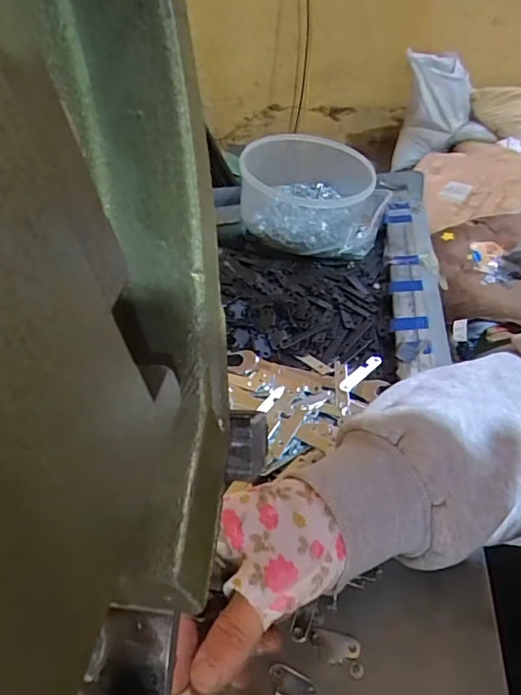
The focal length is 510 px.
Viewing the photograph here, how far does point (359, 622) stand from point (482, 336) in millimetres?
747

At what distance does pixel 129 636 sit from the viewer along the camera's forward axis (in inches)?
6.96

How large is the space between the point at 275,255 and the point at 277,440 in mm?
262

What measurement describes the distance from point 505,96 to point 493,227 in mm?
1216

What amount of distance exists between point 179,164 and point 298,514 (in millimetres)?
176

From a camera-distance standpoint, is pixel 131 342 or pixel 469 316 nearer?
pixel 131 342

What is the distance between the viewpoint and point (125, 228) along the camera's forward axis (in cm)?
14.5

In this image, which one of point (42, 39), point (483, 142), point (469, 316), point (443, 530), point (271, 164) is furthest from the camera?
point (483, 142)

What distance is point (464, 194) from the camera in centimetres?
185.7

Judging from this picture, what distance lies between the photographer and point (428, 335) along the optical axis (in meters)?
0.43

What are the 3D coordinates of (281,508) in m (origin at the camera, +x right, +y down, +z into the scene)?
(0.010, 0.080, 0.250)

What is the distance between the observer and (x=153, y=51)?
0.422ft

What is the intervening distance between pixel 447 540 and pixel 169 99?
0.24 m

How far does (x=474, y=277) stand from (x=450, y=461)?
0.80 m

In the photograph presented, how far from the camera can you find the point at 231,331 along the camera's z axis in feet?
1.60

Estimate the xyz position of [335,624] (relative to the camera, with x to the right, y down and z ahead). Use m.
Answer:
(0.044, 0.162, 0.296)

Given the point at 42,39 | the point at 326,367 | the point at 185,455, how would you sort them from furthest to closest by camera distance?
the point at 326,367
the point at 185,455
the point at 42,39

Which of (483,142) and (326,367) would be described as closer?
(326,367)

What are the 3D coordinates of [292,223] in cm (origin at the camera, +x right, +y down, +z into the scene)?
(3.6, -14.0, 56.8)

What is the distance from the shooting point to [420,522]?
267 mm

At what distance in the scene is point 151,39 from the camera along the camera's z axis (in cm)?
12.8

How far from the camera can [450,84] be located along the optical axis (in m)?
1.95

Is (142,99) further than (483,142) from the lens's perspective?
No
